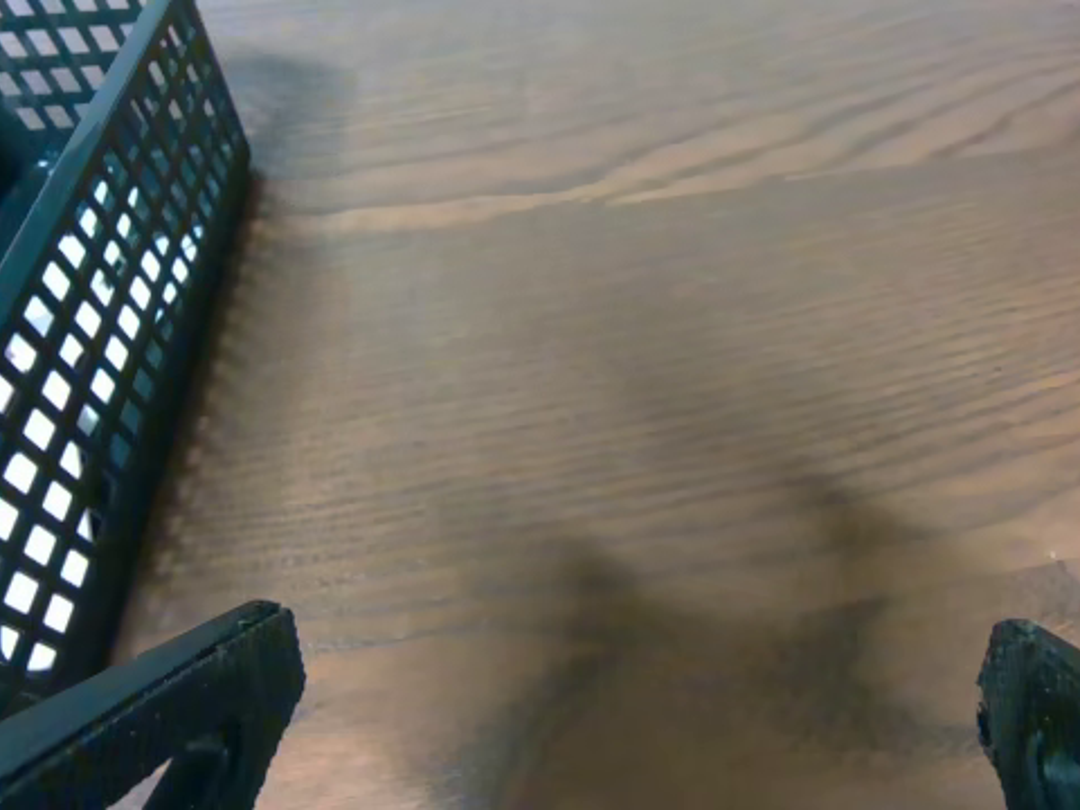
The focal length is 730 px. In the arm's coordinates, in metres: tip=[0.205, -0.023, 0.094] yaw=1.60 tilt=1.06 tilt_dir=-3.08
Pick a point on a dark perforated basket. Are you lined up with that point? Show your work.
Dark perforated basket: at (84, 145)
Spot straight below the gripper: (658, 796)
Gap right in the image ≈ -0.159 m
Gap up in the image ≈ 0.152 m
Image right, in the arm's axes = (cos(yaw), sin(yaw)) = (cos(1.60), sin(1.60)) = (-0.029, 1.000)
Image up, in the arm's axes = (-sin(yaw), cos(yaw)) = (-1.000, -0.029)
Move = gap right * image right + gap up * image up = -0.159 * (-0.029, 1.000) + 0.152 * (-1.000, -0.029) = (-0.147, -0.163) m
Goal = tip + move = (0.205, -0.023) + (-0.147, -0.163) = (0.058, -0.186) m
Distance to move = sqrt((-0.147)^2 + (-0.163)^2) = 0.219 m
Lined up (within 0.02 m)? 0.219 >= 0.02, so no
